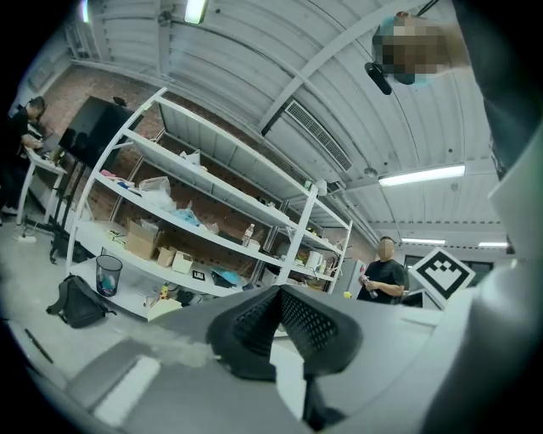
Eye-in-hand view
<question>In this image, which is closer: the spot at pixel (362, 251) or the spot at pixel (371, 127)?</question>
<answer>Of the spot at pixel (362, 251) and the spot at pixel (371, 127), the camera is closer to the spot at pixel (371, 127).</answer>
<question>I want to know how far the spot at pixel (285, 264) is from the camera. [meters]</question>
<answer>Relative to the camera, the spot at pixel (285, 264) sits at a depth of 1.24m.</answer>
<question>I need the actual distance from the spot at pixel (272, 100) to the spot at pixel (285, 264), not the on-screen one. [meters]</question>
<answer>distance from the spot at pixel (272, 100) to the spot at pixel (285, 264) is roughly 2.08m</answer>
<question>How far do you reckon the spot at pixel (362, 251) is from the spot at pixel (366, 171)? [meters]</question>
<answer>In the real scene, the spot at pixel (362, 251) and the spot at pixel (366, 171) are separated by 2.92m, point to point.</answer>
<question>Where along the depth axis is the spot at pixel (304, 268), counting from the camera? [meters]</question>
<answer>The spot at pixel (304, 268) appears at a camera distance of 1.40m.</answer>
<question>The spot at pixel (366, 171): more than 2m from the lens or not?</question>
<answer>No</answer>
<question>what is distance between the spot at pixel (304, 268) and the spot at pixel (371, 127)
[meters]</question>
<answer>Measured in 3D, the distance from the spot at pixel (304, 268) to the spot at pixel (371, 127) is 1.94m.</answer>
